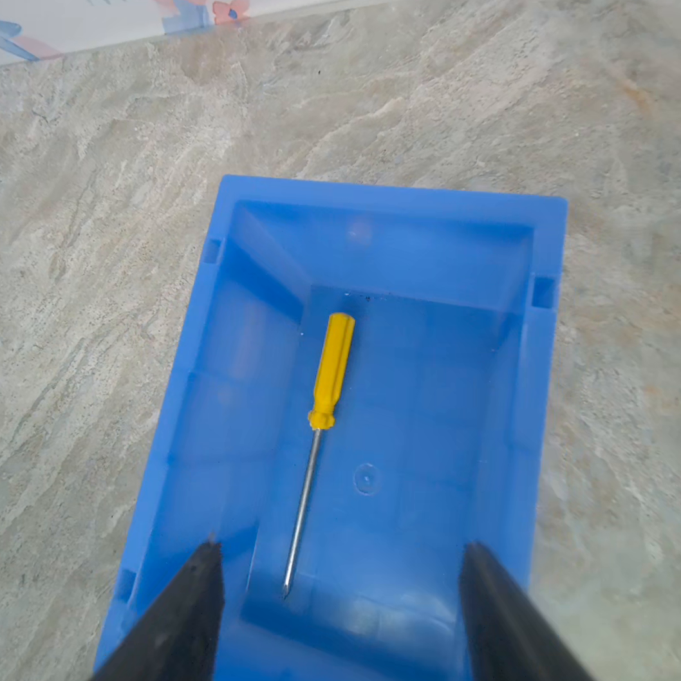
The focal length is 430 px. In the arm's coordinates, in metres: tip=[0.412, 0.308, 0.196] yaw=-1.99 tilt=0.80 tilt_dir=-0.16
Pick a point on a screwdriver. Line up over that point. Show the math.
Screwdriver: at (337, 344)
Going straight down, the gripper lands at: (414, 500)
Error right in the picture ≈ -0.042 m
Error up in the picture ≈ 0.087 m
Picture right, in the arm's axes = (cos(yaw), sin(yaw)) = (cos(-1.99), sin(-1.99)) = (-0.407, -0.913)
Picture up, in the arm's axes = (-sin(yaw), cos(yaw)) = (0.913, -0.407)
Move = error right · picture right + error up · picture up = -0.042 · (-0.407, -0.913) + 0.087 · (0.913, -0.407) = (0.097, 0.003) m
Target = tip + move = (0.412, 0.308) + (0.097, 0.003) = (0.509, 0.311) m
Distance to move = √(0.097² + 0.003²) = 0.097 m
Lined up before the move (within 0.02 m)? 0.097 ≥ 0.02, so no
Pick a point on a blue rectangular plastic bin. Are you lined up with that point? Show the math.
Blue rectangular plastic bin: at (440, 266)
Going straight down, the gripper lands at: (414, 500)
Error right in the picture ≈ 0.025 m
Error up in the picture ≈ 0.111 m
Picture right, in the arm's axes = (cos(yaw), sin(yaw)) = (cos(-1.99), sin(-1.99)) = (-0.407, -0.913)
Picture up, in the arm's axes = (-sin(yaw), cos(yaw)) = (0.913, -0.407)
Move = error right · picture right + error up · picture up = 0.025 · (-0.407, -0.913) + 0.111 · (0.913, -0.407) = (0.091, -0.068) m
Target = tip + move = (0.412, 0.308) + (0.091, -0.068) = (0.503, 0.240) m
Distance to move = √(0.091² + (-0.068)²) = 0.114 m
Lined up (within 0.02 m)? 0.114 ≥ 0.02, so no
